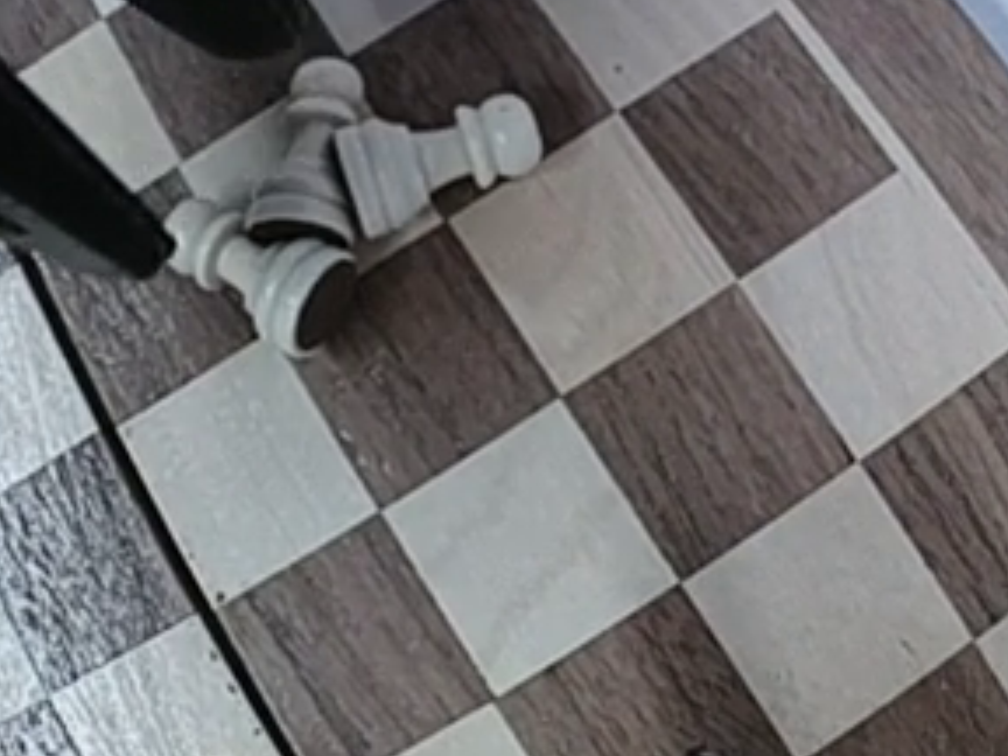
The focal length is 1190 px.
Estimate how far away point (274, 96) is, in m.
0.182
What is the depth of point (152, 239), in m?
0.130
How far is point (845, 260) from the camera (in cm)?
16.3
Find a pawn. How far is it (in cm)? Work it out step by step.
Position in the image: (397, 166)
Edge pixels: (349, 187), (538, 124)
Size in the image = √((538 − 349)² + (187 − 124)²) = 199 px
Physical size ≈ 2.8 cm
Distance = focal length × physical size / size in the image = 1190 × 2.8 / 199 = 16.7 cm
